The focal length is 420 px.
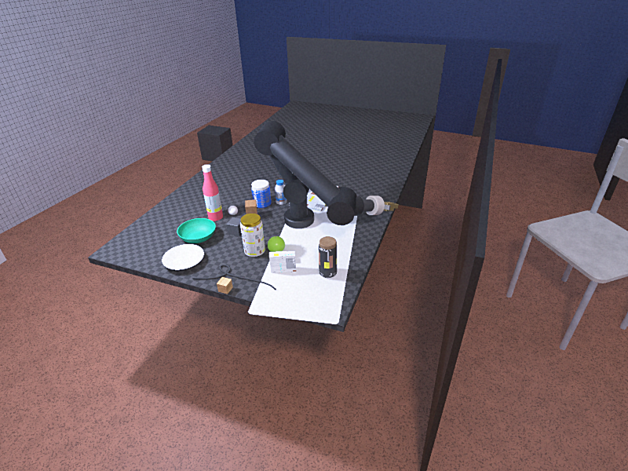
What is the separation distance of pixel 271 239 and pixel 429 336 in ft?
3.46

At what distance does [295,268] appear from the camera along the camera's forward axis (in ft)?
4.75

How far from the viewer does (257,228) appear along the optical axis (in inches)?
57.39

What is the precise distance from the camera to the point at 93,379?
6.358 ft

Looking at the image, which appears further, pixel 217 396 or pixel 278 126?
pixel 217 396

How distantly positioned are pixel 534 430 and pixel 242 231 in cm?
140.9

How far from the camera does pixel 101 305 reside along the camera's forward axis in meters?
2.33

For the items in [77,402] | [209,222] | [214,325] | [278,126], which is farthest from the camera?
[214,325]

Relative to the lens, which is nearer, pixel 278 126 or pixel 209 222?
pixel 278 126

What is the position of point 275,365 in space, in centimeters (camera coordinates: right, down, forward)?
(-18.3, 61.2, 197.8)

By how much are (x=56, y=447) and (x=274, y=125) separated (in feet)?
5.03

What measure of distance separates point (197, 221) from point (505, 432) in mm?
1496

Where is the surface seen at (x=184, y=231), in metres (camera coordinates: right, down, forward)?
(-0.503, -0.017, 1.639)

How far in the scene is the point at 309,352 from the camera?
2.03 metres

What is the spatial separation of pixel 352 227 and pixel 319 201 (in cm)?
22.8

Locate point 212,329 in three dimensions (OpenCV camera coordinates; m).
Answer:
(-0.525, 0.484, 2.170)

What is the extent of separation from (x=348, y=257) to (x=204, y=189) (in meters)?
0.63

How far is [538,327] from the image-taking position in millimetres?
2128

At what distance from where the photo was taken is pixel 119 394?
187.1cm

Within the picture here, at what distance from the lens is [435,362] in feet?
6.47

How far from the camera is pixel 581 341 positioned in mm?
2050

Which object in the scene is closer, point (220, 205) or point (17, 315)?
point (220, 205)

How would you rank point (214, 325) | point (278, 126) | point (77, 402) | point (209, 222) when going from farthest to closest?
point (214, 325)
point (77, 402)
point (209, 222)
point (278, 126)
